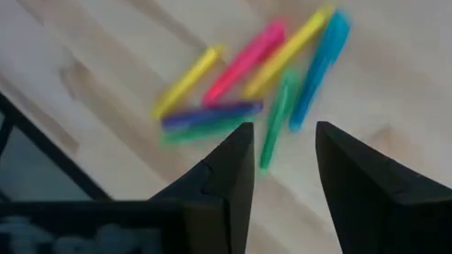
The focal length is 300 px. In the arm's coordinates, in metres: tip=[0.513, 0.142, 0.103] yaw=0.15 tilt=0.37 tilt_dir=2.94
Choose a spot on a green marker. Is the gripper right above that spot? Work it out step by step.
Green marker: pixel (285, 96)
Spot straight below the gripper: (331, 81)
Gap right in the picture ~ -0.029 m
Gap up in the picture ~ -0.013 m
Picture right, in the arm's axes = (cos(yaw), sin(yaw)) = (cos(0.15), sin(0.15)) = (0.989, 0.149)
Picture up, in the arm's axes = (-sin(yaw), cos(yaw)) = (-0.149, 0.989)
Move = gap right * picture right + gap up * picture up = -0.029 * (0.989, 0.149) + (-0.013) * (-0.149, 0.989) = (-0.027, -0.017) m
Target = tip + move = (0.513, 0.142) + (-0.027, -0.017) = (0.486, 0.125) m
Length of the move = sqrt((-0.027)**2 + (-0.017)**2) = 0.032 m
Lined up (within 0.02 m)? 0.032 >= 0.02, so no
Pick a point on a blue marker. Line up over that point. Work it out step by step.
Blue marker: pixel (334, 38)
Spot straight below the gripper: (331, 81)
Gap right in the picture ~ 0.001 m
Gap up in the picture ~ 0.028 m
Picture right, in the arm's axes = (cos(yaw), sin(yaw)) = (cos(0.15), sin(0.15)) = (0.989, 0.149)
Picture up, in the arm's axes = (-sin(yaw), cos(yaw)) = (-0.149, 0.989)
Move = gap right * picture right + gap up * picture up = 0.001 * (0.989, 0.149) + 0.028 * (-0.149, 0.989) = (-0.003, 0.028) m
Target = tip + move = (0.513, 0.142) + (-0.003, 0.028) = (0.510, 0.170) m
Length of the move = sqrt((-0.003)**2 + 0.028**2) = 0.028 m
Lined up already (within 0.02 m)? 0.028 >= 0.02, so no
